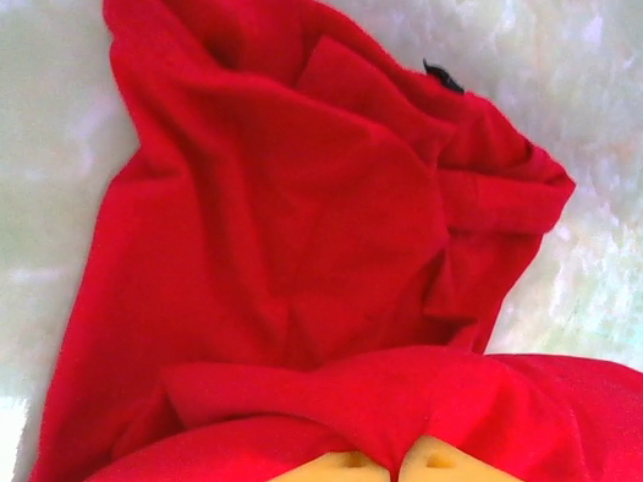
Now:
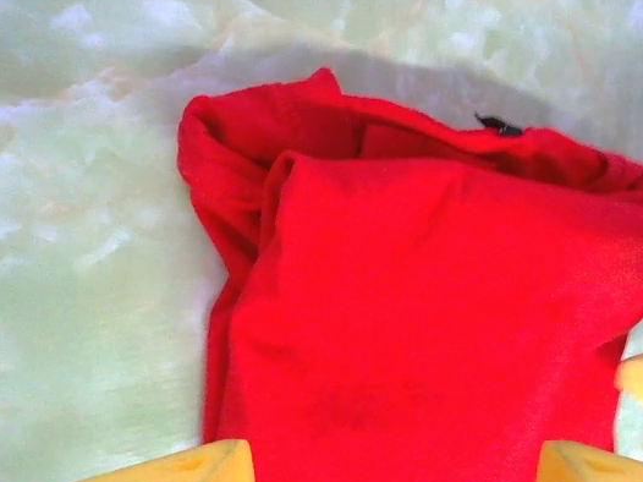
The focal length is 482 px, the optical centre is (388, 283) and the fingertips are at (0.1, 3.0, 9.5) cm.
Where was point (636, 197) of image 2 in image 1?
[549, 193]
